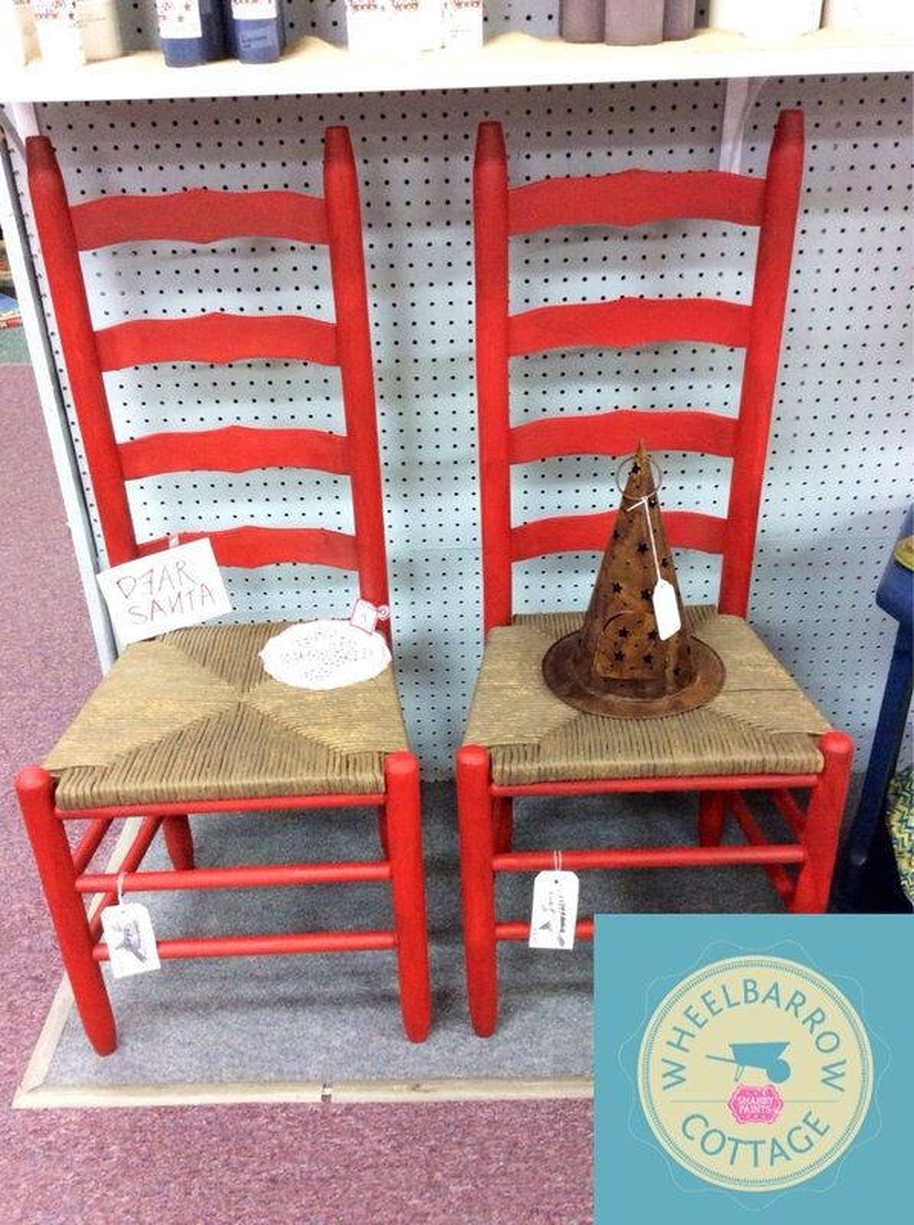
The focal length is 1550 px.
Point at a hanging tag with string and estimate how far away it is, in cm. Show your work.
Position in the image: (662, 585)
Opposite edges: (651, 461), (671, 637)
Apparent size = √((671 − 651)² + (637 − 461)²) = 177 px
Physical size ≈ 19.5 cm
Depth = focal length × physical size / apparent size = 1550 × 19.5 / 177 = 170.8 cm
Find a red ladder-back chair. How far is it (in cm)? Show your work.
Position in the image: (222, 648)
Opposite edges: (207, 196), (238, 954)
Apparent size = √((238 − 207)² + (954 − 196)²) = 759 px
Physical size ≈ 85.9 cm
Depth = focal length × physical size / apparent size = 1550 × 85.9 / 759 = 175.4 cm
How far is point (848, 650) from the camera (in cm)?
220.1
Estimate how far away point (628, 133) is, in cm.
181.8
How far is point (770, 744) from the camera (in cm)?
167.1
